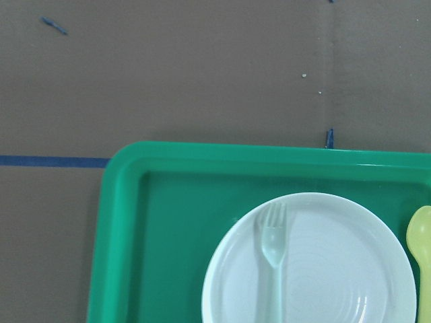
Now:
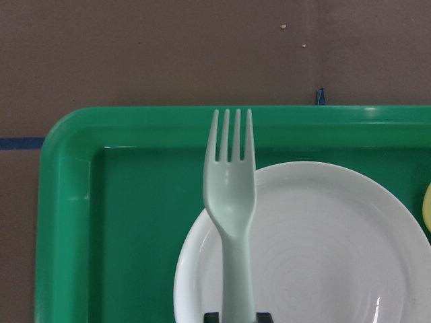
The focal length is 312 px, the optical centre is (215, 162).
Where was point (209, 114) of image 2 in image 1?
moved
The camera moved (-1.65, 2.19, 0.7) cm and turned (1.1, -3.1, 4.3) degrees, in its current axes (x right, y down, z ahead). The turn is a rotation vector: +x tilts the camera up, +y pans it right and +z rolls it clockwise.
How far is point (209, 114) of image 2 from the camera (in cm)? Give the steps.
Same point in image 1: it moved, so can't triangulate
Depth ≈ 22.6 cm
